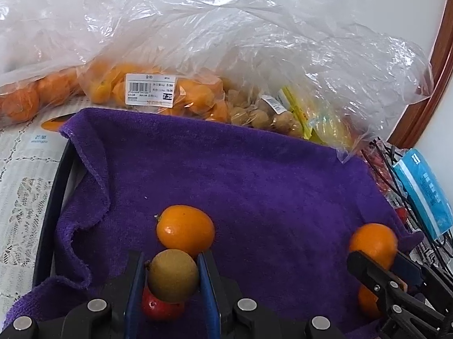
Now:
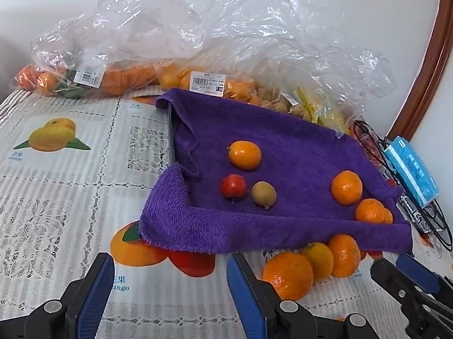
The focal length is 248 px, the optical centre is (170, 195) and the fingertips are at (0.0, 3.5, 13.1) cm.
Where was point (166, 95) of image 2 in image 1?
[67, 126]
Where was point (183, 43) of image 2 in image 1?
[90, 36]
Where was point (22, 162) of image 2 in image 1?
out of view
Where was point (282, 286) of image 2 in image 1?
out of view
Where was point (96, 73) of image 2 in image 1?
out of view
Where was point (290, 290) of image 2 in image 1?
out of view
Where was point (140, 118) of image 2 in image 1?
[41, 160]
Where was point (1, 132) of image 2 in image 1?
out of view
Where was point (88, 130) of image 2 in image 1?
out of view
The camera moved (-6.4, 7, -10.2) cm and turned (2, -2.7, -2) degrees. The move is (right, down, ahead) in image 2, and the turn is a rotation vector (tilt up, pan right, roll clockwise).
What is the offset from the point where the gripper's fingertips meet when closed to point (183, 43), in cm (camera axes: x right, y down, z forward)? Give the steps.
Same point in image 1: (90, 36)
Lens distortion: too large to triangulate
Estimated depth ≈ 24.6 cm
Right of the camera ≈ 1.4 cm
Down from the camera ≈ -17.5 cm
Offset = (right, down, depth) - fingertips = (1.4, -17.5, 24.6) - (0.0, 3.5, 13.1) = (1.4, -21.0, 11.5) cm
Between the fingers? no
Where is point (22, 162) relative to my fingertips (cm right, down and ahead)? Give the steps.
Same point in image 1: out of view, so can't triangulate
Estimated depth ≈ 21.7 cm
Right of the camera ≈ -15.0 cm
Down from the camera ≈ -3.3 cm
Offset = (right, down, depth) - fingertips = (-15.0, -3.3, 21.7) - (0.0, 3.5, 13.1) = (-15.0, -6.8, 8.6) cm
Between the fingers? no
